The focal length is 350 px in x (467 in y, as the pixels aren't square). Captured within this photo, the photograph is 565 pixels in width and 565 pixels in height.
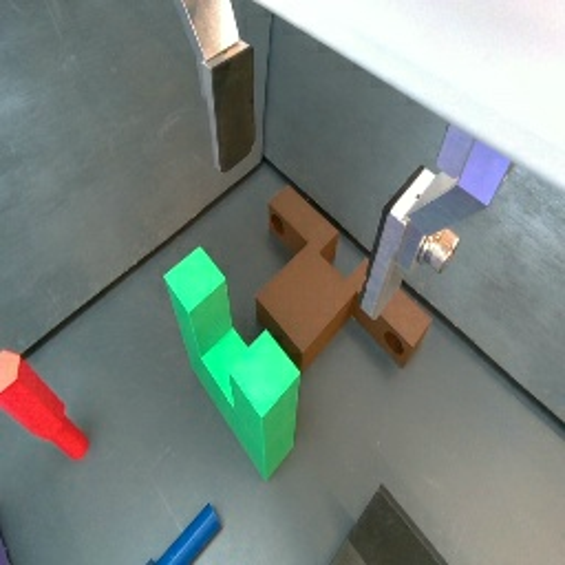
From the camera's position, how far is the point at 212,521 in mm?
238

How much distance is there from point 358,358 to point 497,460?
123 mm

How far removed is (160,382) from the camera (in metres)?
0.303

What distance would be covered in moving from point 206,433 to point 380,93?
27.0cm

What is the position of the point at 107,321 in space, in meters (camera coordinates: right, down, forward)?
(-0.163, 0.026, 0.332)

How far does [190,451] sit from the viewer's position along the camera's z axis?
276 mm

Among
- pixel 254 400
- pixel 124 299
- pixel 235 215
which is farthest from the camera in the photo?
pixel 235 215

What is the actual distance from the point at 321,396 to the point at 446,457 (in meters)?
0.105

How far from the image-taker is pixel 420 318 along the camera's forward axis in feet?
0.975

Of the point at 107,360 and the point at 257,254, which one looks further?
the point at 257,254

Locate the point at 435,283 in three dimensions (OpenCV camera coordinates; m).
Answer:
(0.155, -0.001, 0.332)

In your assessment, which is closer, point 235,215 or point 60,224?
point 60,224

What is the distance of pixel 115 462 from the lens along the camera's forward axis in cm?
27.2

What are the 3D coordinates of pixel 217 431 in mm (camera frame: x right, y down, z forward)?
(-48, 90, 284)

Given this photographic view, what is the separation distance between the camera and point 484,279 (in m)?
0.300

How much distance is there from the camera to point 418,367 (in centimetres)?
31.0

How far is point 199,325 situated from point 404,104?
22.2cm

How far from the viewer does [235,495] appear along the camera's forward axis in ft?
0.857

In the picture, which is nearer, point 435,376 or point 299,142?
point 435,376

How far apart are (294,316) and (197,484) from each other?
12.6cm

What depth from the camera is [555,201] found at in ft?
0.794

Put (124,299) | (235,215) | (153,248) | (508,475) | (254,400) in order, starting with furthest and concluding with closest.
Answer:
1. (235,215)
2. (153,248)
3. (124,299)
4. (508,475)
5. (254,400)

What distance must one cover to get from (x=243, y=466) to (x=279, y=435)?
0.059m
